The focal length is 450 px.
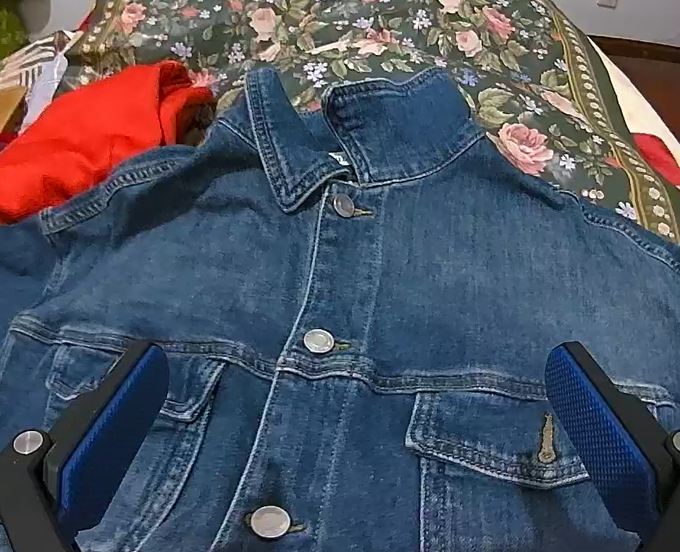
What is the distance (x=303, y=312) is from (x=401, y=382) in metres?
0.069

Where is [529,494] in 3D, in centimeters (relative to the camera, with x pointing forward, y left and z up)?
(16.2, -7.9, -9.6)

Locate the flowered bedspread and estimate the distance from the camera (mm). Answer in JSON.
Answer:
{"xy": [339, 4], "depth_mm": 486}

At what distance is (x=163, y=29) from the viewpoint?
1.586 feet

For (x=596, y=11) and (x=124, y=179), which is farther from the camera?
(x=596, y=11)

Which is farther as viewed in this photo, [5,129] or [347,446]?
[5,129]

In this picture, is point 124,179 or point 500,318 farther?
point 124,179

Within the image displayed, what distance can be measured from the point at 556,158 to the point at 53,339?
0.395 m

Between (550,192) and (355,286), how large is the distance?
0.490ft

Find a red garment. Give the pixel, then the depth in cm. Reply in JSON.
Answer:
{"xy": [77, 150], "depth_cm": 33.8}

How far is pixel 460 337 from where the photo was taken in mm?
227

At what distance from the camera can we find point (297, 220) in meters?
0.285

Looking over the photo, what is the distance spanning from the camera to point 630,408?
0.249ft

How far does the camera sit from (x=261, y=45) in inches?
20.47

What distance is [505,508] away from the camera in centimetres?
15.9

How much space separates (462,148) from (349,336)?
0.149 meters

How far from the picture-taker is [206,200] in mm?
297

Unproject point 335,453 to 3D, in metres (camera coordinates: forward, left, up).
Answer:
(0.184, 0.002, -0.077)

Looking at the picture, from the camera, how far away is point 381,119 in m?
0.297

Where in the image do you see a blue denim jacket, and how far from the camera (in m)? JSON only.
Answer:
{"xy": [367, 323], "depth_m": 0.240}
